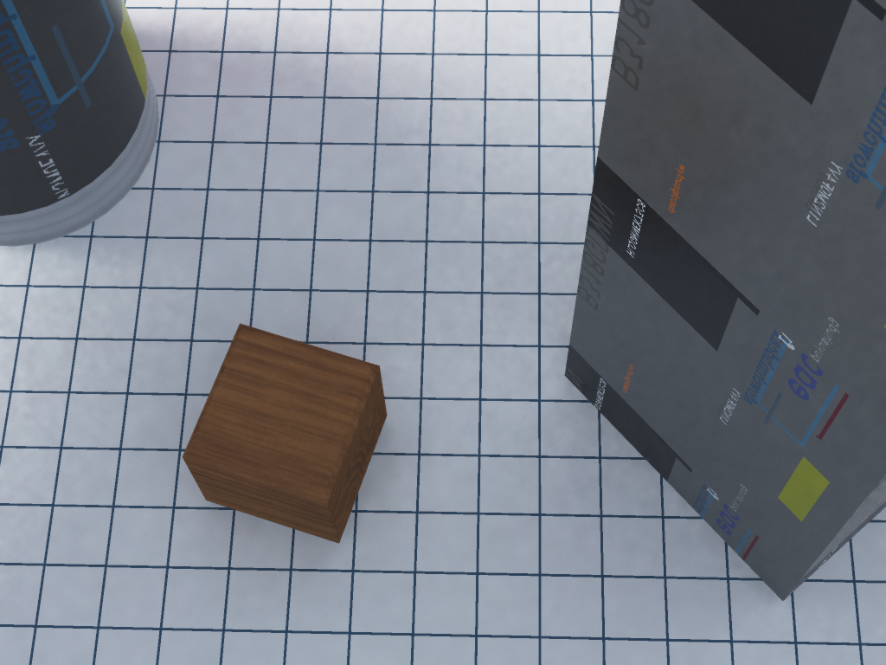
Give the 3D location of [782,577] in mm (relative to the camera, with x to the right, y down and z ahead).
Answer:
(71, 51, 300)

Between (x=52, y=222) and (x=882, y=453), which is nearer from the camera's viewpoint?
(x=882, y=453)

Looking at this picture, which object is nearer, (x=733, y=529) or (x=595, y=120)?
(x=733, y=529)

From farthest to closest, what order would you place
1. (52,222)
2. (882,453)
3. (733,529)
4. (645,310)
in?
(52,222)
(733,529)
(645,310)
(882,453)

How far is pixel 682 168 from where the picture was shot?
0.730 feet

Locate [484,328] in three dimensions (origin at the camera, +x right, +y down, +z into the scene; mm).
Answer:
(10, -1, 338)

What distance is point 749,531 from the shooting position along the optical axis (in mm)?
299

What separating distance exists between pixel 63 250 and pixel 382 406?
0.299ft

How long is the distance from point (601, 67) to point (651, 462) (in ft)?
0.351

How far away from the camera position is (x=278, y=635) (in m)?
0.309

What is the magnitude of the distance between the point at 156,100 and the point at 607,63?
11.5cm

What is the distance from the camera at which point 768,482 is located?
274 mm

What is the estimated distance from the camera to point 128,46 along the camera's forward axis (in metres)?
0.331

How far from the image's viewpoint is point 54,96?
0.307 metres

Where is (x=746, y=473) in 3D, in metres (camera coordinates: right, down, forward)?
(0.059, 0.027, 0.280)

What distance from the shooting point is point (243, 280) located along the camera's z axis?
34.4 cm

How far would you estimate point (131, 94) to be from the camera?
13.25 inches

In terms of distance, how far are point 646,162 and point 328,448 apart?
0.321 ft

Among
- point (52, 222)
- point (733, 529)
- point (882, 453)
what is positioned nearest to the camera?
point (882, 453)

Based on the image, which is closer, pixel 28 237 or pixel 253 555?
pixel 253 555

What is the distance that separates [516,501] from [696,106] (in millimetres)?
135

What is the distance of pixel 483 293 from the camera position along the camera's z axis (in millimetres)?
342
